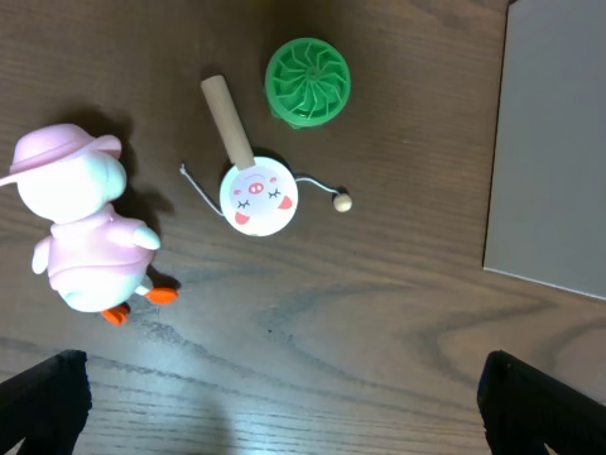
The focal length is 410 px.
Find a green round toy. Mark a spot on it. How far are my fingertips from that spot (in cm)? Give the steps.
Where the fingertips would meet: pixel (273, 373), depth ≈ 9.5 cm
Green round toy: pixel (307, 82), depth ≈ 23.9 cm
Ahead = object depth - fingertip depth = 23.9 - 9.5 = 14.4 cm
Right of the fingertips ≈ 1.8 cm
Down from the fingertips ≈ -11.9 cm
Distance = √(ahead² + right² + down²) = √(14.4² + 1.8² + (-11.9)²) = 18.8 cm
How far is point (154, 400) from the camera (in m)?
0.268
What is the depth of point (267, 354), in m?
0.276
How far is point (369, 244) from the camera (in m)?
0.281
